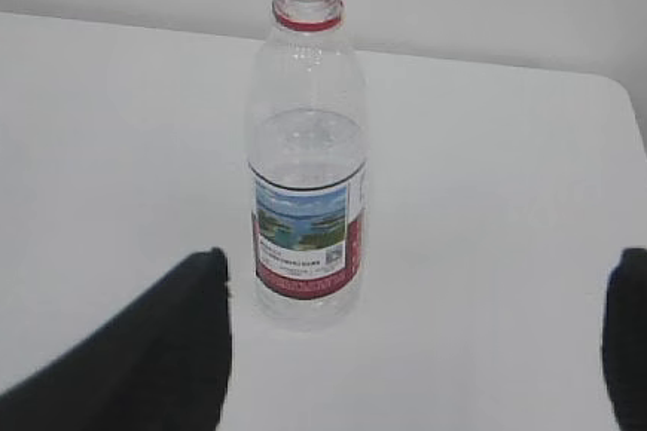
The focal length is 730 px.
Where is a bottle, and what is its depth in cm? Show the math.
Location: (307, 94)
Opposite edges: (247, 148), (365, 148)
Size in pixels = 365 - 247 = 118 px
Real size: about 5.9 cm
Distance = focal length * real size / size in pixels = 730 * 5.9 / 118 = 36.5 cm
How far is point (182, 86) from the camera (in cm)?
60.5
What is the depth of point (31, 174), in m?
0.52
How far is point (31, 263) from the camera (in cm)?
46.0
